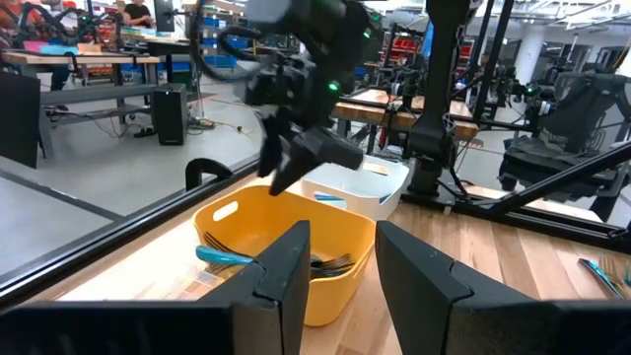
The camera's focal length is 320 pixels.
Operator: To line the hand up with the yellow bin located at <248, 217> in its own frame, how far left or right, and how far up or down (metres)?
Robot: Shift 0.112 m left and 0.157 m down.
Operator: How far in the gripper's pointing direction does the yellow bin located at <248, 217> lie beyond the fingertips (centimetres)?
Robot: 32.6 cm or so.
